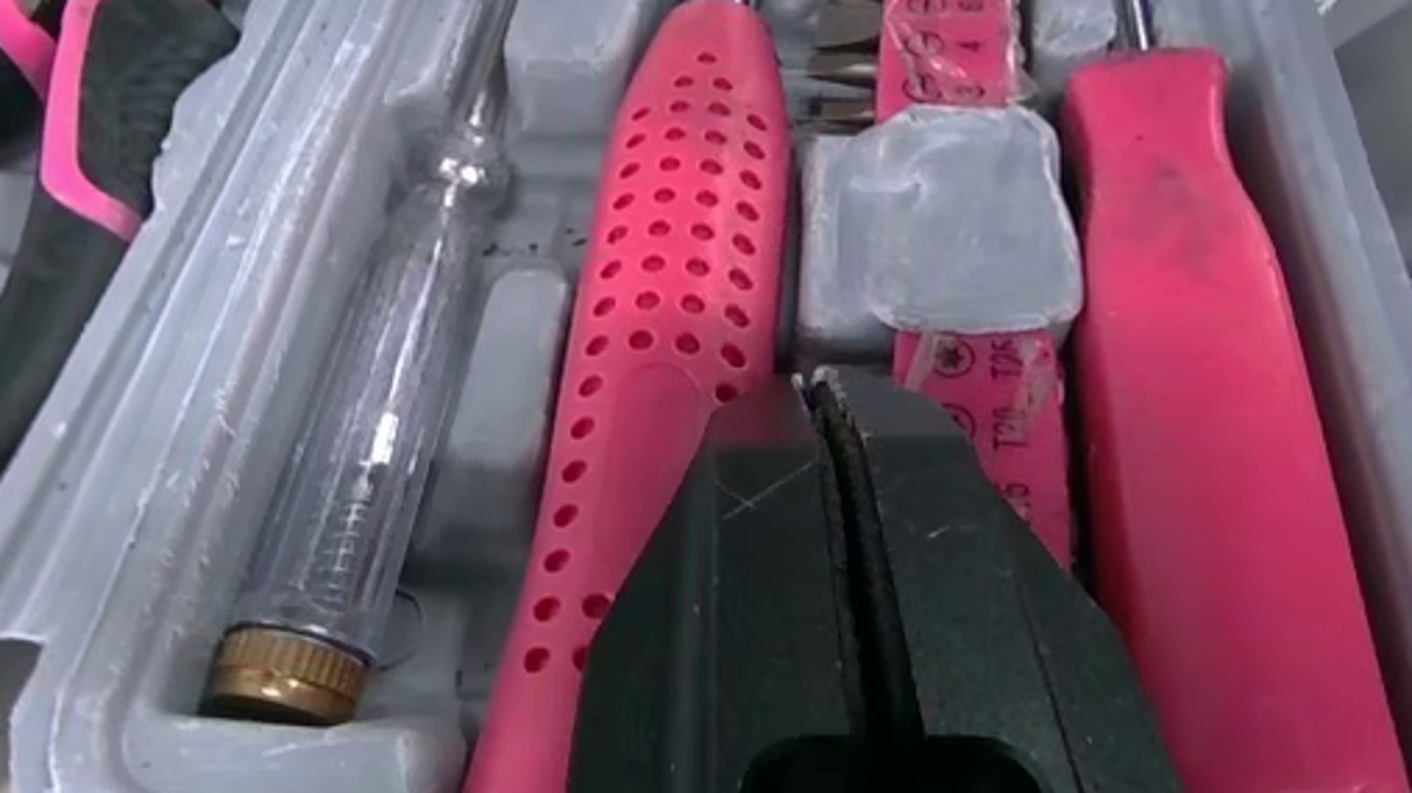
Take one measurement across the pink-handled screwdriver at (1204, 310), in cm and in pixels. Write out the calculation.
True span ~ 2.0 cm
Endpoints: (1075, 342), (1286, 291)
Span in pixels = sqrt((1286 - 1075)**2 + (342 - 291)**2) = 217 px
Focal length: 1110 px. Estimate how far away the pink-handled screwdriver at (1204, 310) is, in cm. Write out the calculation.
Distance = focal length * true span / span in pixels = 1110 * 2.0 / 217 = 10.2 cm
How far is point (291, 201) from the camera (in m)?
0.113
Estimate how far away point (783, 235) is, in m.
0.121
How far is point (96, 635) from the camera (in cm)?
8.8
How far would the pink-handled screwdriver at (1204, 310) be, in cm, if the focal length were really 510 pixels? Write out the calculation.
Distance = focal length * true span / span in pixels = 510 * 2.0 / 217 = 4.7 cm
